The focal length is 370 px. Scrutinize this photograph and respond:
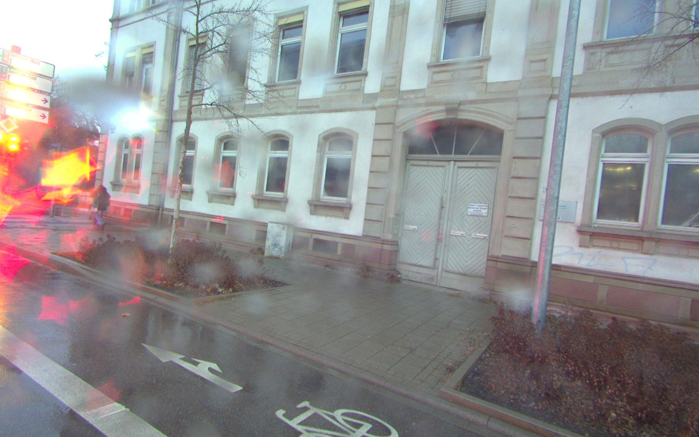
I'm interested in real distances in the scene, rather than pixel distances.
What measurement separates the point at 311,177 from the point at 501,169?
5.43 m

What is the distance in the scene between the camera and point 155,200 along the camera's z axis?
49.9 ft

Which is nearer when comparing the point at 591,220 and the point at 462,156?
the point at 591,220

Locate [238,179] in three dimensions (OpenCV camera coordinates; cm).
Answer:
(-389, -131, 1300)

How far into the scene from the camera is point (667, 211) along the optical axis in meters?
7.11

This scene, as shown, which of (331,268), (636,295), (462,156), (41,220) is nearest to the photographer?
(636,295)

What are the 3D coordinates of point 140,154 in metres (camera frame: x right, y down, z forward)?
(-9.15, -2.69, 16.31)

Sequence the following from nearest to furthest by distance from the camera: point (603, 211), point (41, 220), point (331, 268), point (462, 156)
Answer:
point (603, 211), point (462, 156), point (331, 268), point (41, 220)

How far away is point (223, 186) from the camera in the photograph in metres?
13.8

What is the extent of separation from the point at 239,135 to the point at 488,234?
8.94 metres

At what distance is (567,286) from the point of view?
7.66 meters

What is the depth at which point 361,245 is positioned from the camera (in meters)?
10.2

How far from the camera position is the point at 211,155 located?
1390 centimetres

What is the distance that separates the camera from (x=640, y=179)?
24.2 feet

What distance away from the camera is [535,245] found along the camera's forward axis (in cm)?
809

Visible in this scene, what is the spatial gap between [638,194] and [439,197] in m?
4.08

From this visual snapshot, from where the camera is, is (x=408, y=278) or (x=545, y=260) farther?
(x=408, y=278)

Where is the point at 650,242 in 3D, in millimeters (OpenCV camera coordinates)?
(5672, 444, 7021)

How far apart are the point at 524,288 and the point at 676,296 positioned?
2521 mm

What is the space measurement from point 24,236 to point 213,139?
6318mm

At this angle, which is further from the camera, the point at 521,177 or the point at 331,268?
the point at 331,268

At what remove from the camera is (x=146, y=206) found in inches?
615

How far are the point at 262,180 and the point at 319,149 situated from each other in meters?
2.46
